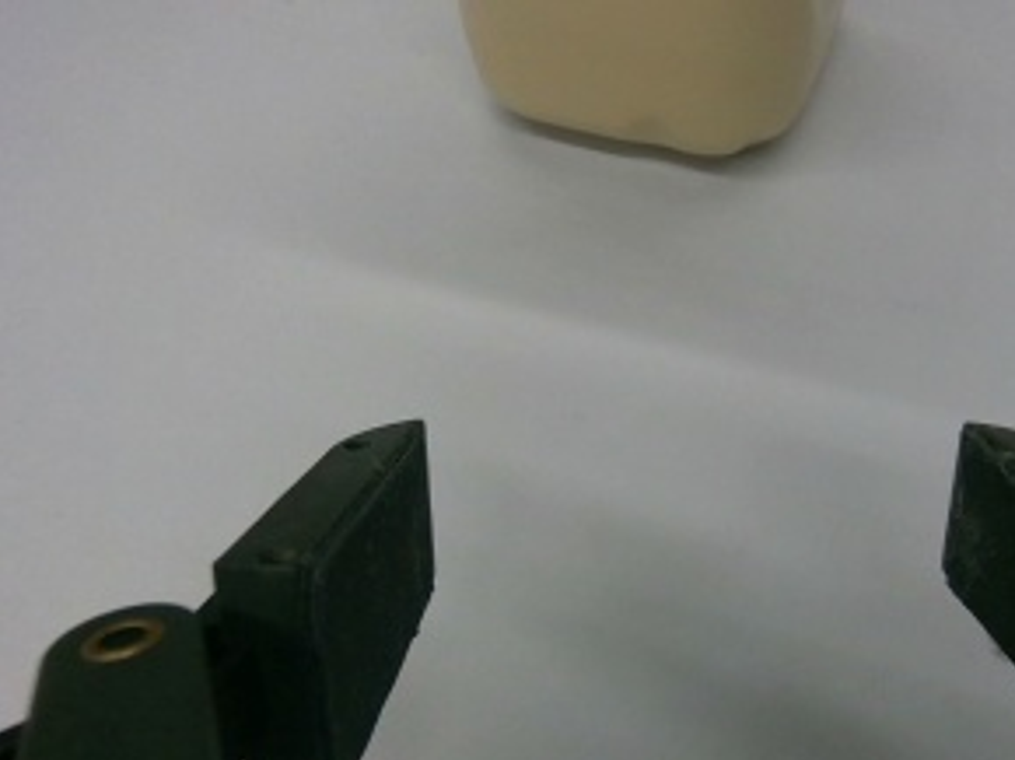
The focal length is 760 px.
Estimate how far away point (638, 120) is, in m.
0.173
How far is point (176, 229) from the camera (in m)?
0.188
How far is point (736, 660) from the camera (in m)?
0.128
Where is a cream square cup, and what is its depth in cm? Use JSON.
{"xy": [677, 75], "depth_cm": 15.8}
